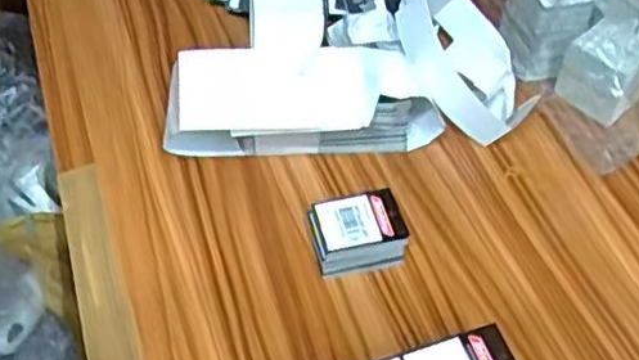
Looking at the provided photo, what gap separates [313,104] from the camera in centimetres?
47.2

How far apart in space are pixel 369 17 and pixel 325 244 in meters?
0.182

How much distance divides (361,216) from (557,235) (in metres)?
0.129

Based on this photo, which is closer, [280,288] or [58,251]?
[280,288]

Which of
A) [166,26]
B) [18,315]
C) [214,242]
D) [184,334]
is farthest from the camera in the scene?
[166,26]

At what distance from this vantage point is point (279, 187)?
51.6 centimetres

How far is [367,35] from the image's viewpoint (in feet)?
1.799

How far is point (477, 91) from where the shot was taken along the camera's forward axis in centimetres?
52.8

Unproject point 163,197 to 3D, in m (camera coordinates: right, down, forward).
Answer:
(-0.102, 0.011, 0.509)

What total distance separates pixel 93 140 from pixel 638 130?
1.238ft

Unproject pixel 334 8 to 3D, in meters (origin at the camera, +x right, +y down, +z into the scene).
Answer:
(0.012, -0.134, 0.605)

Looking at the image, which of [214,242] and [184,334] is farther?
[214,242]

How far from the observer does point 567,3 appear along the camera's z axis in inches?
20.48

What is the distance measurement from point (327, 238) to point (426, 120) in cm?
11.2

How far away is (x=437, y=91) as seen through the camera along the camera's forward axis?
20.38 inches

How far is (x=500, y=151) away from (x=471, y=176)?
2.8 centimetres

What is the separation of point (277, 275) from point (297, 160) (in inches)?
3.49

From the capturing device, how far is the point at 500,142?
0.522 m

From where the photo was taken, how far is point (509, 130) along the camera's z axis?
20.72 inches

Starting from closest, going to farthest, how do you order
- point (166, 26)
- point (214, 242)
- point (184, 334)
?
point (184, 334) < point (214, 242) < point (166, 26)

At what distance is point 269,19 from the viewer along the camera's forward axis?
47.9 cm

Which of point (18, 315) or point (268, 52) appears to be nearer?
point (268, 52)

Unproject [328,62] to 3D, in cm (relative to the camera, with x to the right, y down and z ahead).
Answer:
(0.6, -7.2, 47.3)
